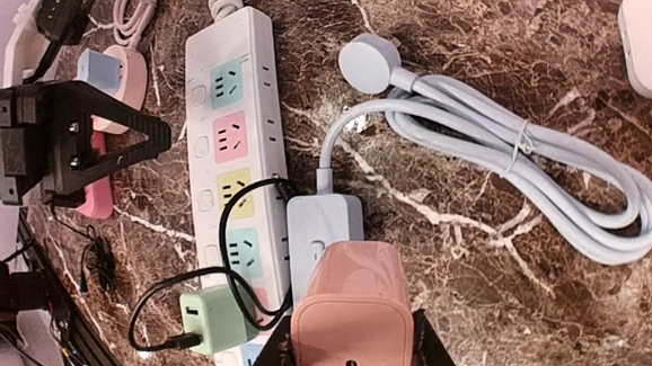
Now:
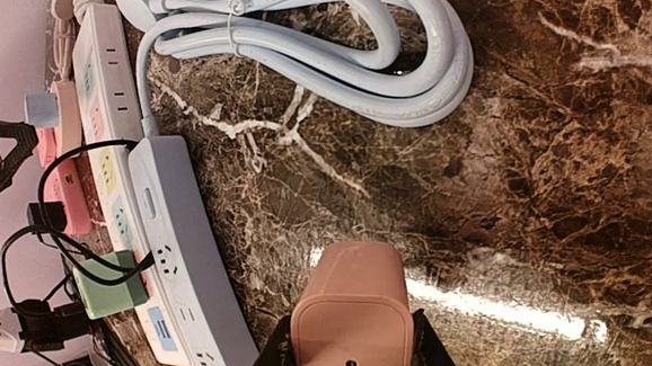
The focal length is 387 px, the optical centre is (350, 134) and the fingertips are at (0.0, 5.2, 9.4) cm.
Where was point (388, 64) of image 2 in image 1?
[613, 227]
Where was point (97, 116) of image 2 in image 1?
[234, 133]
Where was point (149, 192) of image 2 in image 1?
[323, 245]
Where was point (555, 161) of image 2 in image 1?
out of view
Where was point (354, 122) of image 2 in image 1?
[562, 248]
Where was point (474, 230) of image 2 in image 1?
[612, 326]
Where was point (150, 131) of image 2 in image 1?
[328, 183]
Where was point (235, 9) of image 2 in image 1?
[524, 147]
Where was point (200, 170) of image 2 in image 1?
[372, 235]
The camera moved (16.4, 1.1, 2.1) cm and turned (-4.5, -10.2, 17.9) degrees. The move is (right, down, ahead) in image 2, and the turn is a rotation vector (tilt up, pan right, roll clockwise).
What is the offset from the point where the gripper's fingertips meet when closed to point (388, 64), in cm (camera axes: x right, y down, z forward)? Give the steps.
In image 1: (613, 227)
Lens distortion: too large to triangulate
Depth: about 12.4 cm
Right of the camera = (x - centre x) * depth / focal length = (388 - 350) * 12.4 / 387 = 1.2 cm
Down from the camera = (y - centre y) * depth / focal length = (64 - 134) * 12.4 / 387 = -2.2 cm
Offset = (right, down, depth) - fingertips = (1.2, -2.2, 12.4) - (0.0, 5.2, 9.4) = (1.2, -7.4, 3.0) cm
Between the fingers? no
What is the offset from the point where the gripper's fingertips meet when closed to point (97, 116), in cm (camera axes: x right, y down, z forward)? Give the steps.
In image 1: (234, 133)
Lens distortion: too large to triangulate
Depth: about 25.9 cm
Right of the camera: about -19.9 cm
Down from the camera: about -1.4 cm
Offset = (right, down, depth) - fingertips = (-19.9, -1.4, 25.9) - (0.0, 5.2, 9.4) = (-19.9, -6.6, 16.5) cm
Between the fingers? no
